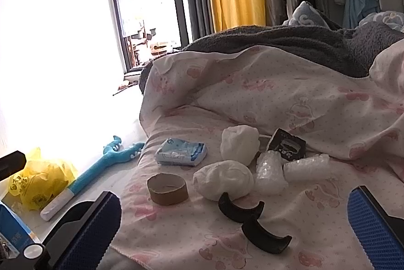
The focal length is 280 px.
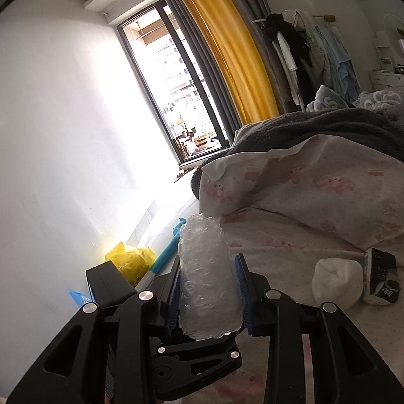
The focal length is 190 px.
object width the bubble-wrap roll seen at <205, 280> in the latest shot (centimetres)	3.1
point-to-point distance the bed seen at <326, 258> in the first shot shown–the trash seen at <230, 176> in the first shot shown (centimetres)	14.8
